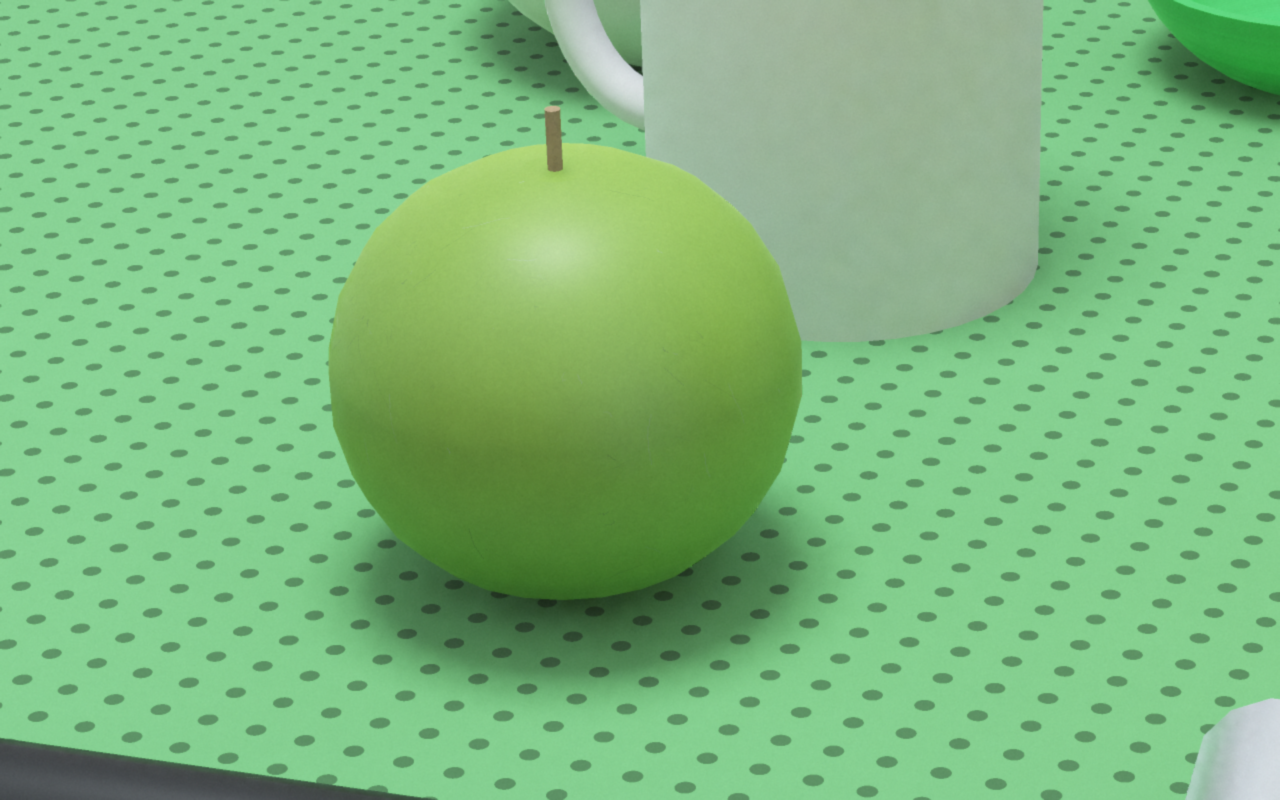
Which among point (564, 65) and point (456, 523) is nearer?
point (456, 523)

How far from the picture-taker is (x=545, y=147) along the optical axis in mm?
532

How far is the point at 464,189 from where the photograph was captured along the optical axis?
1.699ft

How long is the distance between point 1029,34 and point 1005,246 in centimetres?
4.1

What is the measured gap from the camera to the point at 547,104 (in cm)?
74.1

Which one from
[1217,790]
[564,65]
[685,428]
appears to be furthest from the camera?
[564,65]

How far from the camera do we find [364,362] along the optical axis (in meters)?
0.512

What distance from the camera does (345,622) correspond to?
53.5 cm

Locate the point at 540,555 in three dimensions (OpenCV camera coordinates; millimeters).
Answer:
(-16, 24, 510)

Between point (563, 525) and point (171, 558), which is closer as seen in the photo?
point (563, 525)

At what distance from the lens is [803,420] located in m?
0.595

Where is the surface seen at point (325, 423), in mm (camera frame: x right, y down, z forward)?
(-58, 4, 601)

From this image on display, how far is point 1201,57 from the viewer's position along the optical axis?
0.727 m

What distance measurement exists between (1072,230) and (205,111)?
205 mm

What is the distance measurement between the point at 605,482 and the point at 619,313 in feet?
0.086

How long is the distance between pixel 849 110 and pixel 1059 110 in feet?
0.446

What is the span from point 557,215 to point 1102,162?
223 mm

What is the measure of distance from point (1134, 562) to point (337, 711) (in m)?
0.135

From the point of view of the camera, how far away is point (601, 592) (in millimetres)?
523

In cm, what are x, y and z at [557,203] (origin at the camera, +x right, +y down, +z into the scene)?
(-1.3, -3.1, 51.0)

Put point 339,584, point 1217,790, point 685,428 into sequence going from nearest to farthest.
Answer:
point 1217,790
point 685,428
point 339,584

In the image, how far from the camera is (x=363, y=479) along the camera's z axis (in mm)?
523

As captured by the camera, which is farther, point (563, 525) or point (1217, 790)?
point (563, 525)
